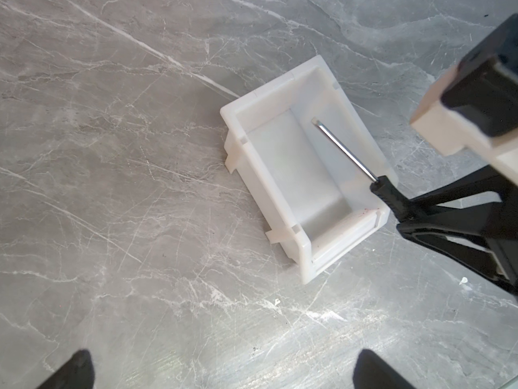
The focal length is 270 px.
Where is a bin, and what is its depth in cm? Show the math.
Position in the image: (271, 89)
Edge pixels: (257, 88), (356, 245)
Apparent size = √((356 - 257)² + (245 - 88)²) = 186 px
True size ≈ 18.1 cm
Depth = focal length × true size / apparent size = 270 × 18.1 / 186 = 26.3 cm
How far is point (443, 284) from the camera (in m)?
0.331
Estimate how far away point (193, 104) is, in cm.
32.8
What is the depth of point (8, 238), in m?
0.279
